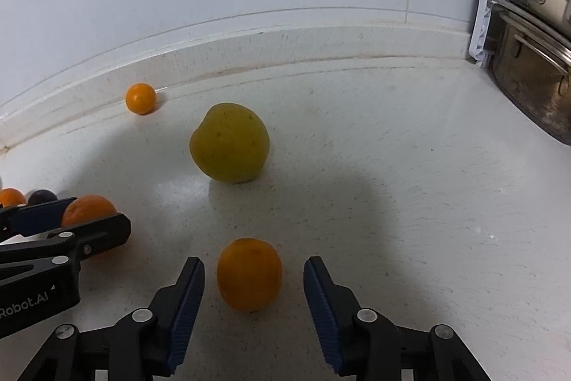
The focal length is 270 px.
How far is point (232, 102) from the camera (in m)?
0.25
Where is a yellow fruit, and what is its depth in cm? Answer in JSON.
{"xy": [231, 142], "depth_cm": 15.1}
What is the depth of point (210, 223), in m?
0.16
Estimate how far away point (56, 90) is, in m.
0.25
